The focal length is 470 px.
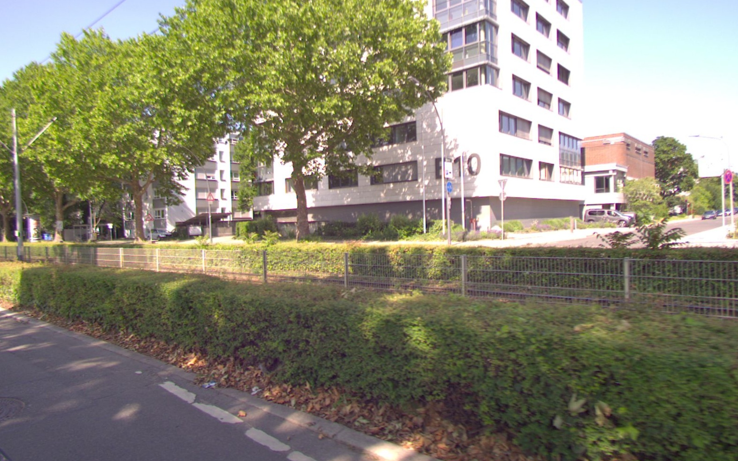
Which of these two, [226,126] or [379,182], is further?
[379,182]

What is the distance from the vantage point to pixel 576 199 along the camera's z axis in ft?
163

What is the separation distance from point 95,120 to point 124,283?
128 ft

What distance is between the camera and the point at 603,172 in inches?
2220

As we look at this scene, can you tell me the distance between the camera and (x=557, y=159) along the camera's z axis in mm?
45593

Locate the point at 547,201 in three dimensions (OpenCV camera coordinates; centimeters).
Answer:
(1708, -273, 4479)

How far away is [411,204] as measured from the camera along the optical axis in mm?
40658

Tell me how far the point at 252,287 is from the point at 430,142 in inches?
1174

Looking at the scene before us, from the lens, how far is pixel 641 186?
180 ft

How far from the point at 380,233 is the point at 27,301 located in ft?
81.8

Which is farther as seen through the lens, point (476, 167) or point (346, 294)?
point (476, 167)

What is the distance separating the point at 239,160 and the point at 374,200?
34.4m

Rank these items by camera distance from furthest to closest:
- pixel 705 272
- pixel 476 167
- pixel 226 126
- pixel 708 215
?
pixel 708 215 → pixel 476 167 → pixel 226 126 → pixel 705 272

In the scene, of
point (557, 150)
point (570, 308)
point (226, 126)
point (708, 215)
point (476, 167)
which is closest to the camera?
point (570, 308)

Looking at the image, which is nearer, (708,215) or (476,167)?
(476,167)

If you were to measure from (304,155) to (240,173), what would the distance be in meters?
49.0

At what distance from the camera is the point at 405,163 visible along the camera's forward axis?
133 feet

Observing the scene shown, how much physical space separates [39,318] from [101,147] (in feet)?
136

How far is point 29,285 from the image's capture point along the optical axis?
868cm

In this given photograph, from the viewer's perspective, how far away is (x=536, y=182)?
41.5m

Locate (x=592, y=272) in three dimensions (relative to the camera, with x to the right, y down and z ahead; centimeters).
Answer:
(435, 80, 913)

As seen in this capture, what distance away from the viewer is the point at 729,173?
2020 centimetres

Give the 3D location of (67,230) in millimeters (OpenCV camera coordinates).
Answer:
(-46388, 28, 72094)
